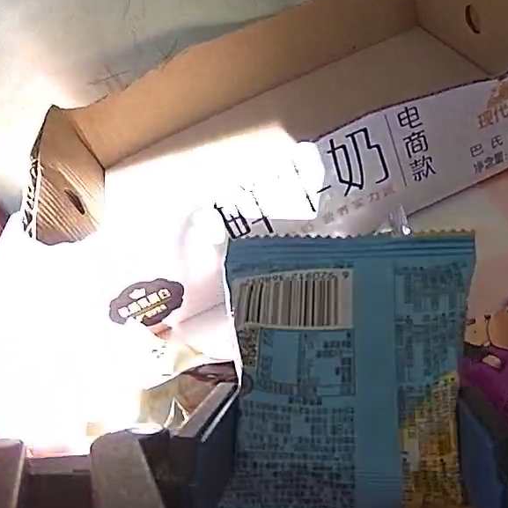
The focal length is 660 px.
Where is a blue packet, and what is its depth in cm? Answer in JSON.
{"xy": [349, 386], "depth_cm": 14.9}
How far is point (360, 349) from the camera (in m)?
0.155
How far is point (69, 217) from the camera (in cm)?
34.7
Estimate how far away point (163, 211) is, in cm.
29.3
